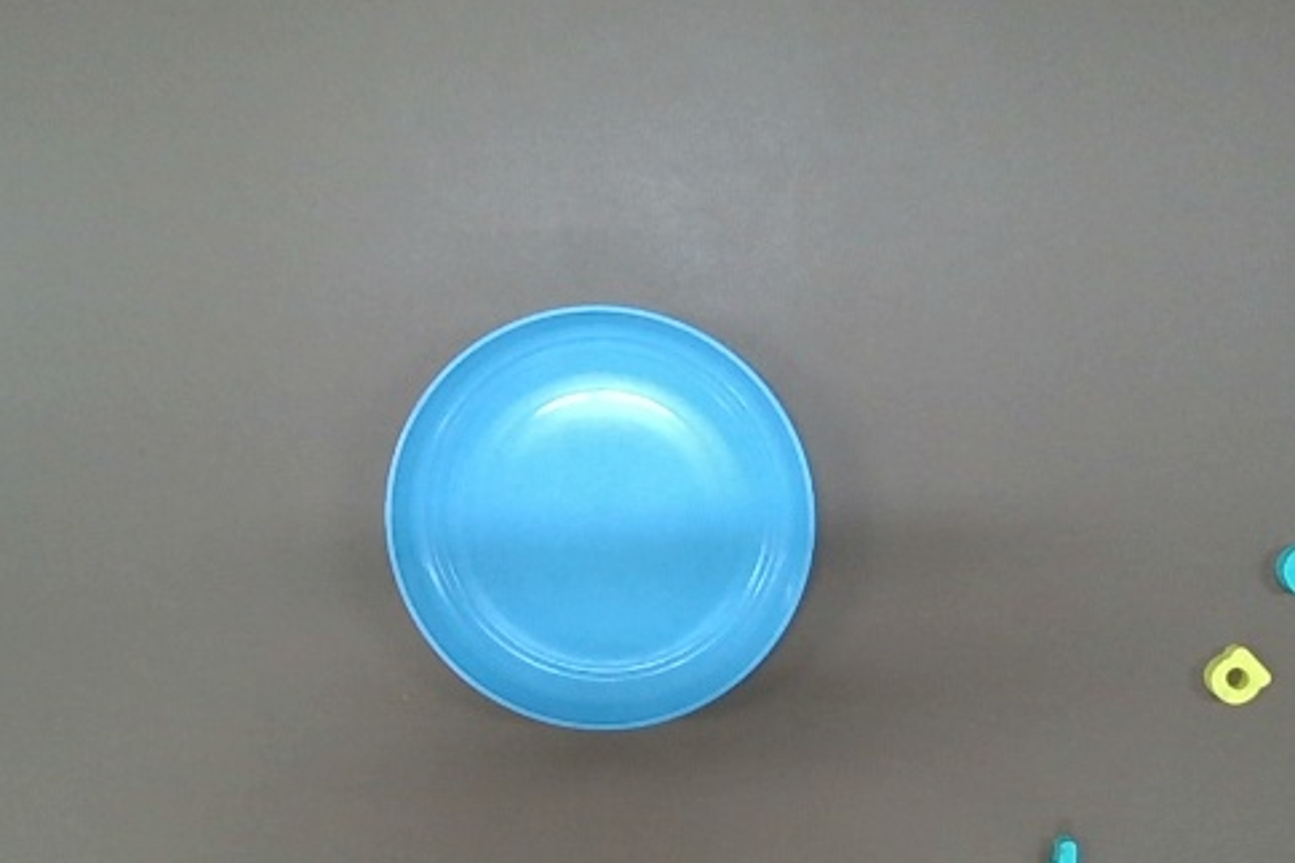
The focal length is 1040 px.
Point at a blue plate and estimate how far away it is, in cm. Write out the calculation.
Pixel: (602, 484)
Endpoints: (388, 518), (813, 518)
Size in pixels = 813 − 388 = 425 px
Real size ≈ 19.7 cm
Distance from the camera = focal length × real size ÷ size in pixels = 1040 × 19.7 ÷ 425 = 48.2 cm
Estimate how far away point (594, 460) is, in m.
0.490
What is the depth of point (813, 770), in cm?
51.9
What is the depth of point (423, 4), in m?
0.463
